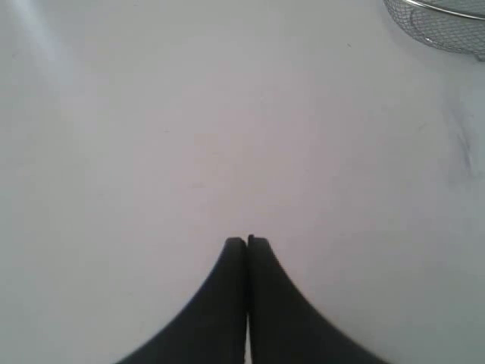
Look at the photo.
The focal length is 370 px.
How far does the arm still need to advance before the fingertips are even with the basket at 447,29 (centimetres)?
23.0 centimetres
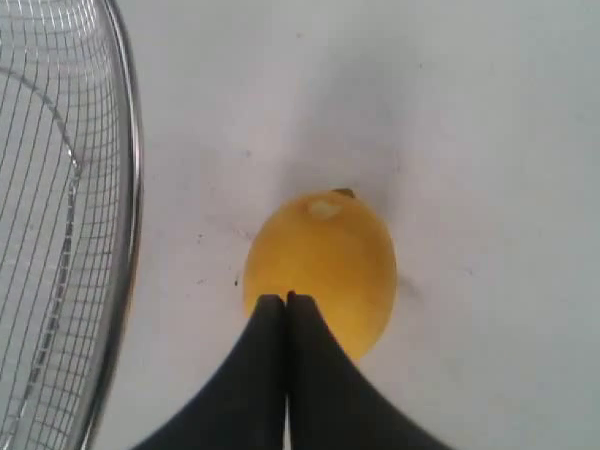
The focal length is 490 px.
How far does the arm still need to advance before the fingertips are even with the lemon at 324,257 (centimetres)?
4.2 centimetres
